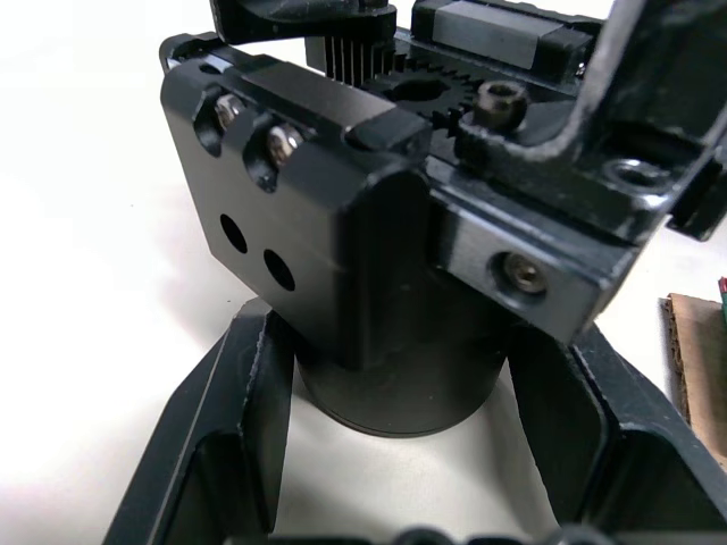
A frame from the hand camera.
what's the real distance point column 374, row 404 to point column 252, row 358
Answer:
Straight line: 2.4 centimeters.
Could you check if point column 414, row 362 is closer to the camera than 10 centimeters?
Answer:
Yep
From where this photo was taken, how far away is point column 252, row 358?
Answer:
The depth is 6.6 centimeters.
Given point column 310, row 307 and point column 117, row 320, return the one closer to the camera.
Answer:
Point column 310, row 307 sits closer.
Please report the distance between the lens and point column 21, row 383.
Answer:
9.8 centimeters from the camera.
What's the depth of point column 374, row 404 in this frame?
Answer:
Somewhere near 7.7 centimeters.
